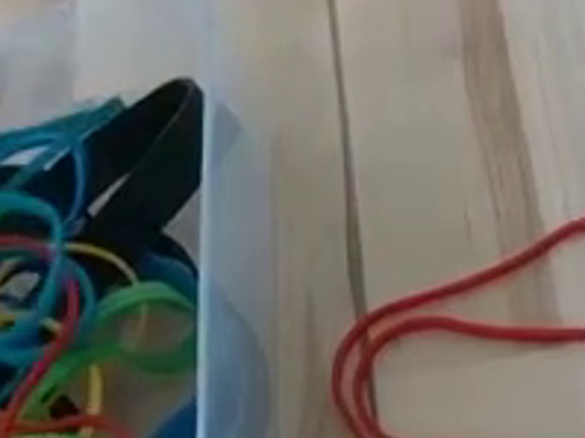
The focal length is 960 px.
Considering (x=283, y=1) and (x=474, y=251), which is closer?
(x=474, y=251)

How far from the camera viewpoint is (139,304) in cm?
22.3

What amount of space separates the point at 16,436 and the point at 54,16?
171 millimetres

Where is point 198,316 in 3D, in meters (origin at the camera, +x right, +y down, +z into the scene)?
(-0.022, 0.022, 0.217)

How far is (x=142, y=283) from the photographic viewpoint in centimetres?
24.4

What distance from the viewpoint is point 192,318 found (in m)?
0.237

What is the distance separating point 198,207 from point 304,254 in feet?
0.099

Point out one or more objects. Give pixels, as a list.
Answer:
- red band (524, 333)

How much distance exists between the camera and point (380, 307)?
0.238 metres

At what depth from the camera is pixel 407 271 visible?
0.790ft

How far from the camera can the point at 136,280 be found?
240mm

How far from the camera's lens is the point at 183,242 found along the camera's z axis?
0.252m

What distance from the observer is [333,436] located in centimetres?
22.5

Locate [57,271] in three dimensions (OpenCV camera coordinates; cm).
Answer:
(-5.7, 1.3, 22.5)

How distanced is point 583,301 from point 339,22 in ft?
0.364

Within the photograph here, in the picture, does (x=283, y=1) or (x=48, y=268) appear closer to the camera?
(x=48, y=268)
